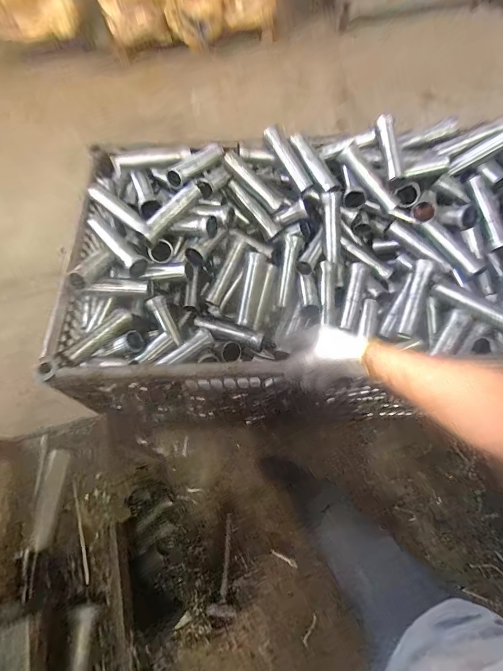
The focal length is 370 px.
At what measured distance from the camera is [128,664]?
24.57 inches

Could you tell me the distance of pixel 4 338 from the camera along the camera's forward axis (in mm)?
1495

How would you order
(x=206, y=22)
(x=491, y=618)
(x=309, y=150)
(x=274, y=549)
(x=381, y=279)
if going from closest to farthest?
(x=491, y=618)
(x=309, y=150)
(x=381, y=279)
(x=274, y=549)
(x=206, y=22)

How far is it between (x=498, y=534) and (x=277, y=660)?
0.741 meters

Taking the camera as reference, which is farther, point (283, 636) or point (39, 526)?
point (283, 636)

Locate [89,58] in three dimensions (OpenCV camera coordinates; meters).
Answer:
(-0.913, -1.561, 2.074)

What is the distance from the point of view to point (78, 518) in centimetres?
70.0

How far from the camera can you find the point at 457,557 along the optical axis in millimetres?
1107

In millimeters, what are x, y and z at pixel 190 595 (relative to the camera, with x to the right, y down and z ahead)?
(-175, 742, 1049)

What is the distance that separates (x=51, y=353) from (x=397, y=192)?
2.961 feet

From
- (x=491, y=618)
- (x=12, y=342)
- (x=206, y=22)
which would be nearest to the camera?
(x=491, y=618)

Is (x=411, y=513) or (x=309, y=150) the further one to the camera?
(x=411, y=513)

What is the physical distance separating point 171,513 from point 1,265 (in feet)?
4.102

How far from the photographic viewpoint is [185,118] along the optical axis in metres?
2.123

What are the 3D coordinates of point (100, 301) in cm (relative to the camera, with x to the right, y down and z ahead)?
(-38.6, -8.7, 93.9)

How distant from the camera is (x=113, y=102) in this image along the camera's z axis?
7.160 feet

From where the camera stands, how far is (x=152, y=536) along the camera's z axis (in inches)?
41.52

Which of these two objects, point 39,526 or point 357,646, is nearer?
point 39,526

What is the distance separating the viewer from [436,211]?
955 mm

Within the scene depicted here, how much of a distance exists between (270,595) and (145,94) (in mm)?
2502

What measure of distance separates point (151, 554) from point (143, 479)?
201 millimetres

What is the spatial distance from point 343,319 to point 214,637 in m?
0.966

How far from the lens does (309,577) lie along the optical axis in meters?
1.098
